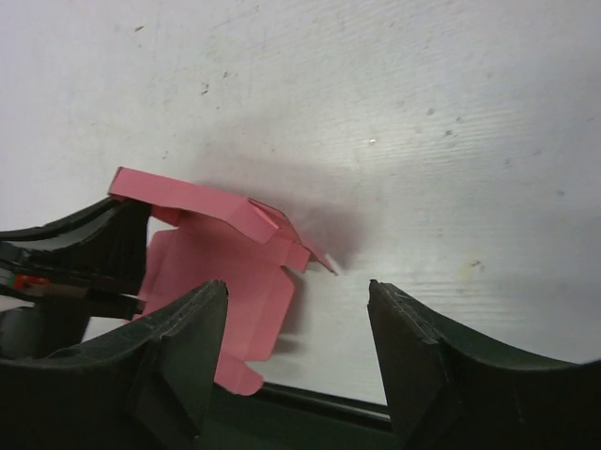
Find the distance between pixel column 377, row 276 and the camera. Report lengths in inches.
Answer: 10.4 inches
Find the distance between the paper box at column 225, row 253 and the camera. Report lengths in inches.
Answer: 12.1 inches
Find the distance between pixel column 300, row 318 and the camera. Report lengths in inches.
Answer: 11.9 inches
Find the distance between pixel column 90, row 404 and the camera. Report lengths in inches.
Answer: 2.2 inches
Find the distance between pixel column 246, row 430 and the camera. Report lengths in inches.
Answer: 13.6 inches
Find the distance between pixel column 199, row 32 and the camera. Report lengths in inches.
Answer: 12.8 inches
